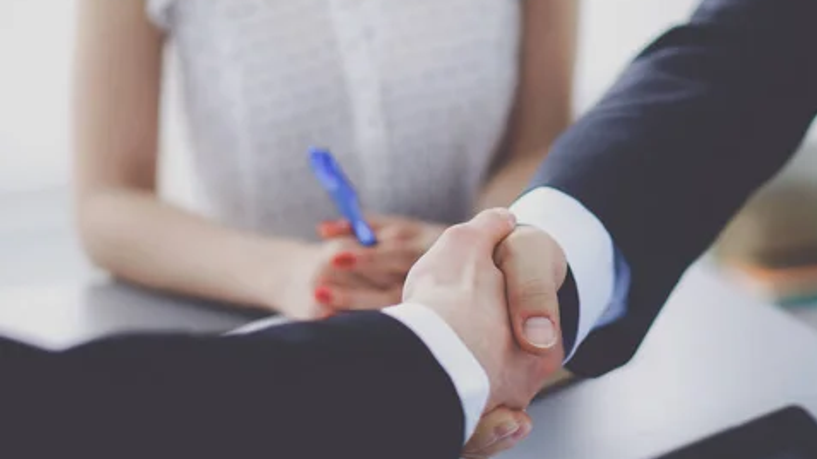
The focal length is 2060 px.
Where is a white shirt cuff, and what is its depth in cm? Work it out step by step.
Position in the image: (576, 250)
Endpoints: (545, 189), (605, 312)
Apparent span = sqrt((605 - 545)^2 + (312 - 189)^2) = 137 px
Actual span ≈ 9.2 cm
Distance from the camera = focal length * actual span / apparent span = 2060 * 9.2 / 137 = 138.3 cm
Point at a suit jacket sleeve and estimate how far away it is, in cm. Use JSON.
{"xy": [699, 120], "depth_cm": 145.5}
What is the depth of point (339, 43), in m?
1.867
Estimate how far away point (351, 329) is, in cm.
112.3
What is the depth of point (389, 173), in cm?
191.7
